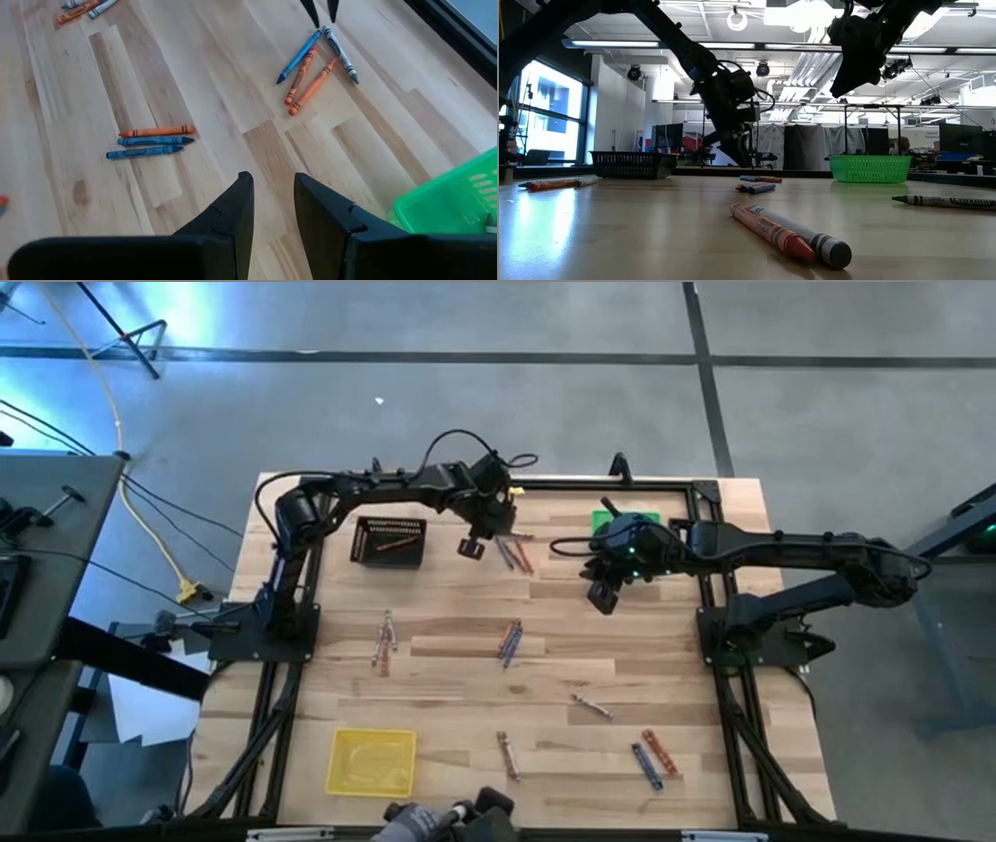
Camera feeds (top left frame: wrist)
The along-axis distance from the fingertips to the green basket at (455,204) works out to 11.4 centimetres.
The gripper is lined up with the green basket at (455,204) once it moves 19.0 centimetres right and 9.0 centimetres down.
